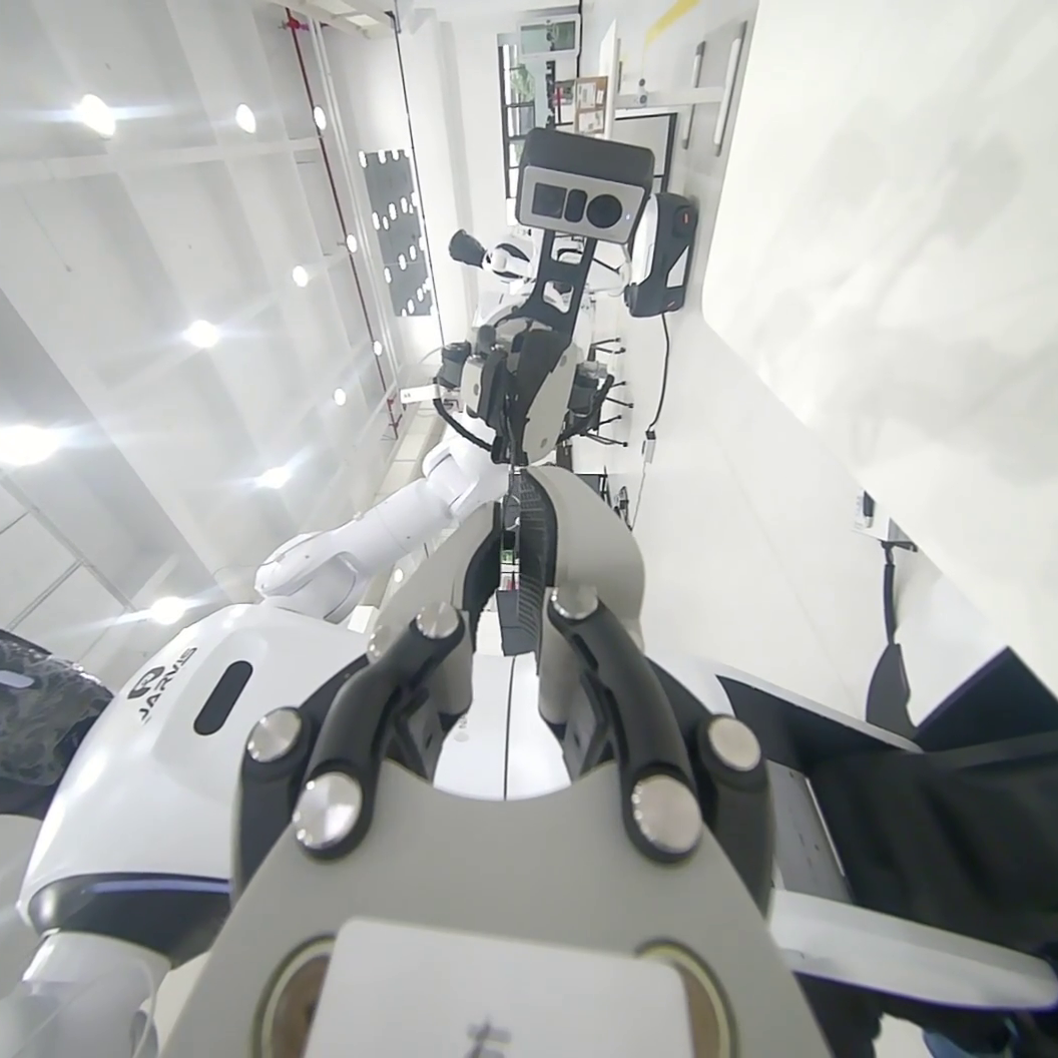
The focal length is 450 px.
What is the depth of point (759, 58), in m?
0.47
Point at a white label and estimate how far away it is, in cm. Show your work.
Position in the image: (401, 990)
Edge pixels: (324, 988), (682, 988)
Size in the image = 682 - 324 = 358 px
True size ≈ 3.7 cm
Distance = focal length × true size / size in the image = 450 × 3.7 / 358 = 4.7 cm
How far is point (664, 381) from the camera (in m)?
3.21
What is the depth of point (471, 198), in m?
6.18
